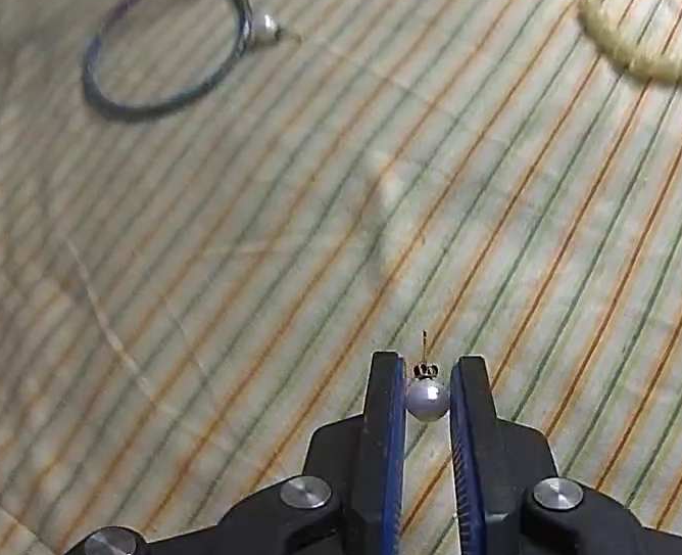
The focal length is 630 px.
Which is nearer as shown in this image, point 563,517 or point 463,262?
point 563,517

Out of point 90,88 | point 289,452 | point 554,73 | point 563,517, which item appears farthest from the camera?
point 90,88

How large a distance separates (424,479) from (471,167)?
88mm

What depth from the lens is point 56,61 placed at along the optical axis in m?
0.232

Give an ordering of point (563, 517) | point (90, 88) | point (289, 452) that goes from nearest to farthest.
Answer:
point (563, 517)
point (289, 452)
point (90, 88)

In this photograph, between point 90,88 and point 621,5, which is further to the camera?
point 90,88

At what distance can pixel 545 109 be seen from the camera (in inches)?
6.97

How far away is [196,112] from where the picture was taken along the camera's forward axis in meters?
0.206

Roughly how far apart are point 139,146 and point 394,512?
0.168 m

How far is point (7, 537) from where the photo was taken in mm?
167

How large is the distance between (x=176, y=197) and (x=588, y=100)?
0.435 ft

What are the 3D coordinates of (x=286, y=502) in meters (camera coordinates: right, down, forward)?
(-0.007, 0.029, 0.076)

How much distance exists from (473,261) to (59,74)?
0.180 meters

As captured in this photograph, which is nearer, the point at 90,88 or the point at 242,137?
the point at 242,137

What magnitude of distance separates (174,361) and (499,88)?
127 millimetres

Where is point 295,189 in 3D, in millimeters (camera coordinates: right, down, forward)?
(-14, -26, 186)

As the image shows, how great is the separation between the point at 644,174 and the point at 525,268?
0.151ft

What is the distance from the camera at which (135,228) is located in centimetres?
19.5

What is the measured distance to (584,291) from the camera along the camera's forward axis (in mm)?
157

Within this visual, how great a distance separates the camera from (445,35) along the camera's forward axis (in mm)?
195

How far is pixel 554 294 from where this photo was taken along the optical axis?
159 mm

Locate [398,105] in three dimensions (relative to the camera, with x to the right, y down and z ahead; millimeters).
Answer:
(17, -53, 188)

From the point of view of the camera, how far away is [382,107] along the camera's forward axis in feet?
0.621
